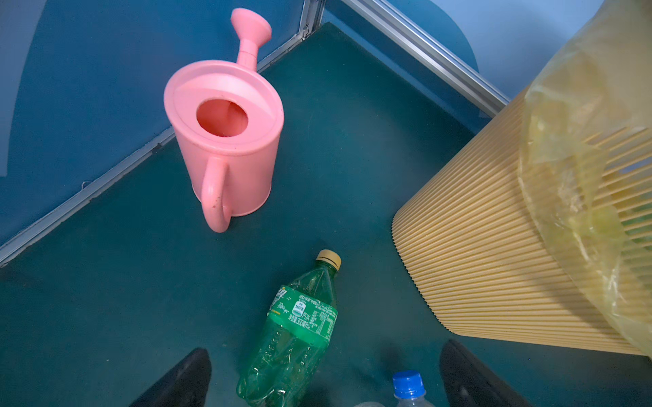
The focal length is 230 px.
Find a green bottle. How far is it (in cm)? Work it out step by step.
Position in the image: (296, 338)
Endpoints: (266, 318), (328, 344)
Apparent size = sqrt((328 - 266)**2 + (344 - 318)**2) = 67 px
Physical size ~ 6.3 cm
Depth = focal length * physical size / apparent size = 230 * 6.3 / 67 = 21.6 cm
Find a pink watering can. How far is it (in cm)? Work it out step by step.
Position in the image: (226, 141)
Endpoints: (174, 128), (283, 112)
Apparent size = sqrt((283 - 174)**2 + (128 - 112)**2) = 110 px
Physical size ~ 8.6 cm
Depth = focal length * physical size / apparent size = 230 * 8.6 / 110 = 18.0 cm
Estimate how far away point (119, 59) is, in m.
0.229
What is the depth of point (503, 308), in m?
0.223
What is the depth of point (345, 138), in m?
0.376
